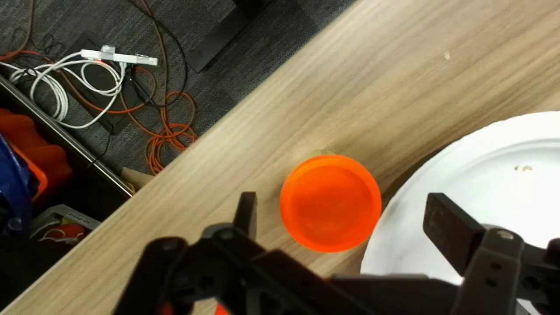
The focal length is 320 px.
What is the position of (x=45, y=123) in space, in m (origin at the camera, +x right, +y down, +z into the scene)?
(-0.913, -0.140, 1.241)

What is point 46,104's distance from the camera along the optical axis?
1329 millimetres

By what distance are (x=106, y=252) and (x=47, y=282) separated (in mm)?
56

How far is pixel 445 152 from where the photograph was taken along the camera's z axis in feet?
0.609

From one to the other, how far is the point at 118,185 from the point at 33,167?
30.5 cm

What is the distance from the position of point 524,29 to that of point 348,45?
103 millimetres

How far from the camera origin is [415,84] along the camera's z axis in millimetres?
198

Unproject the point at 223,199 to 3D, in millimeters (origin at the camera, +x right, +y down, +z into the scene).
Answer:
(-40, 28, 221)

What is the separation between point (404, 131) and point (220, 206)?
13.2 cm

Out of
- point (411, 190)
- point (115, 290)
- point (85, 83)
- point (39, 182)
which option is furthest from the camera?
point (85, 83)

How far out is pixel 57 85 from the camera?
1303 millimetres

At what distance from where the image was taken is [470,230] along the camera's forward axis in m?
0.124

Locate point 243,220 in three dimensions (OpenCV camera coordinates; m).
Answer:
(-0.015, 0.024, 0.128)

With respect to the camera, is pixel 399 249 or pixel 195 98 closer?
pixel 399 249

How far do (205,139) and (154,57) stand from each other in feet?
3.892

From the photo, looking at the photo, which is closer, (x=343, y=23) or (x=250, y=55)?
(x=343, y=23)

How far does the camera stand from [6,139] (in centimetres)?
101.1

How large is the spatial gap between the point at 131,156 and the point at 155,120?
193mm

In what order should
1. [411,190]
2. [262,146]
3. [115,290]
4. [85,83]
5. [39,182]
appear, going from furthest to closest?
[85,83], [39,182], [115,290], [262,146], [411,190]

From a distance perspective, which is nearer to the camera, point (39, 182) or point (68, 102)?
point (39, 182)

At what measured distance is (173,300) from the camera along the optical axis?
9.2cm

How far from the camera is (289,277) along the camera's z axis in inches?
3.41

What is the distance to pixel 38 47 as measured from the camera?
4.232 ft
